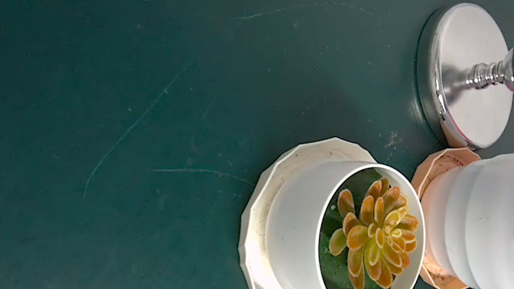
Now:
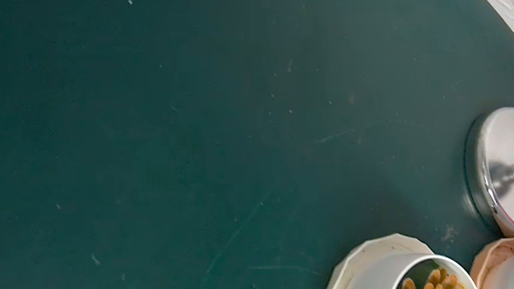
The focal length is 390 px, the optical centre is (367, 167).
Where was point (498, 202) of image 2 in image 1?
[447, 109]
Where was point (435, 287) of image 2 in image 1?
[375, 200]
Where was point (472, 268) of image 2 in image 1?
[414, 178]
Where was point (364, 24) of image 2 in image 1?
out of view
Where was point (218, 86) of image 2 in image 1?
out of view
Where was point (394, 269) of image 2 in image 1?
[330, 178]
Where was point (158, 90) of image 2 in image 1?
out of view
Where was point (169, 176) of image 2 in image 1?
[24, 44]
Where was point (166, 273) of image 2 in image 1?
[30, 174]
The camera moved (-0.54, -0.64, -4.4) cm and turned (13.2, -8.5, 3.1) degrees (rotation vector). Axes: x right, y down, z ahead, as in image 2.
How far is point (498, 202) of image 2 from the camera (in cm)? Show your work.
Match in image 1: (447, 109)
Lens distortion: small
Without the rotation = (447, 109) rotated by (-13.2, 8.5, -3.1) degrees = (508, 193)
Parallax in x = 508 - 498 = 10 px
Pixels from centre = 508 - 367 = 141 px
Depth = (focal length * move right - pixels from centre * move ahead) / parallax = (390 * (-0.54) - 141 * (-4.4)) / 10 = (-210.6 - (-620.4)) / 10 = 409.8 / 10 = 41.0 cm
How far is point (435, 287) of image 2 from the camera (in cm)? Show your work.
Match in image 1: (375, 200)
Lens distortion: small, but non-square pixels can throw off triangulation
Estimated depth ≈ 27.6 cm
